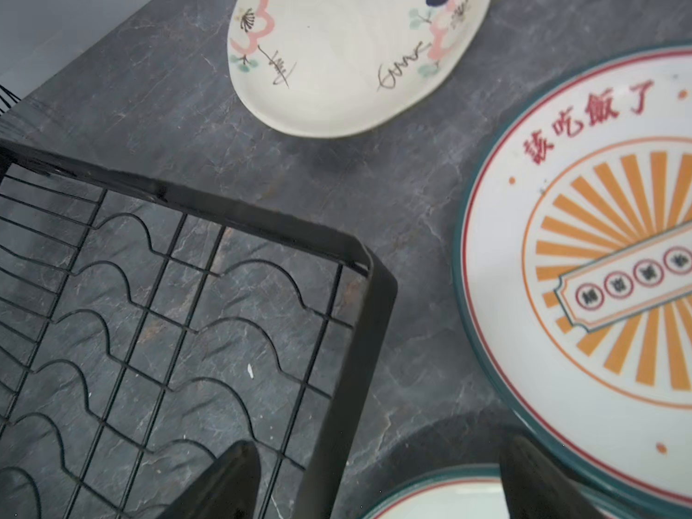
How far ahead of the fingertips is the cream floral plate at (334, 64), measured along the gripper's pointing direction?
21.0 cm
Estimate how far the dish rack at (164, 321) sits to the left or right of the gripper tips.
15.7 cm to the left
how far ahead along the gripper direction is the dish rack at (164, 321)
13.4 cm
Say whether the arm needs to shift left or right to align with the cream floral plate at (334, 64).
left
how much up/down does the arm need to go, in the tool frame, to face the cream floral plate at (334, 64) straight on
11.5 cm up
